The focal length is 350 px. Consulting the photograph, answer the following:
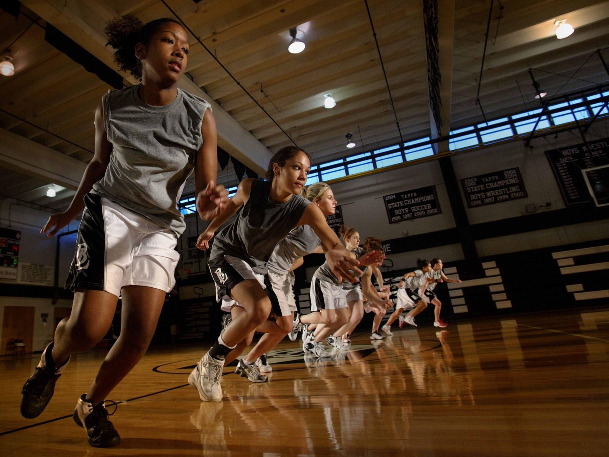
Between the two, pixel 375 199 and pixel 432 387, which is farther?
pixel 375 199

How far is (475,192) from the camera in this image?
9.57 meters

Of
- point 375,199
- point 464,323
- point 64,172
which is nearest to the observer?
point 464,323

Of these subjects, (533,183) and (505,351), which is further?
(533,183)

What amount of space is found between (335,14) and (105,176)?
19.4ft

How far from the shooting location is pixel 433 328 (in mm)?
6783

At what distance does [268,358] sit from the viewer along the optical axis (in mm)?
4050

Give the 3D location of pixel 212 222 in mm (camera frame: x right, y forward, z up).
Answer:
(-472, 1800, 29)

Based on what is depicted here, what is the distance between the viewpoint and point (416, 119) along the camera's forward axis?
381 inches

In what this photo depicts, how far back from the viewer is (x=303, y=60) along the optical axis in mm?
6784

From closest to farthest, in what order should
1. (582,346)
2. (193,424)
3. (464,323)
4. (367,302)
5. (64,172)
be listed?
(193,424) < (582,346) < (367,302) < (464,323) < (64,172)

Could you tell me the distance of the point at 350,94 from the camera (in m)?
7.94

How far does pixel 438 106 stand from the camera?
300 inches

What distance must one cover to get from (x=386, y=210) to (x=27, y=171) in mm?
9009

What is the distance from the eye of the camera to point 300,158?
1.99 meters

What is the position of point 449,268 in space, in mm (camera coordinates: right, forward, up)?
(3917, 9282, -1077)

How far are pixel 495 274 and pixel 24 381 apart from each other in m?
9.39

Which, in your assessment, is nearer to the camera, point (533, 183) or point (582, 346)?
point (582, 346)

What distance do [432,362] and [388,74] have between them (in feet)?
22.9

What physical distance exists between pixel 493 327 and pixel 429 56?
485 cm

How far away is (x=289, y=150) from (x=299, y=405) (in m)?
1.36

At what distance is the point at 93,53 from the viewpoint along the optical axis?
5104mm

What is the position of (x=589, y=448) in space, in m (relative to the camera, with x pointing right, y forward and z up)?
(0.55, 0.66, -0.42)
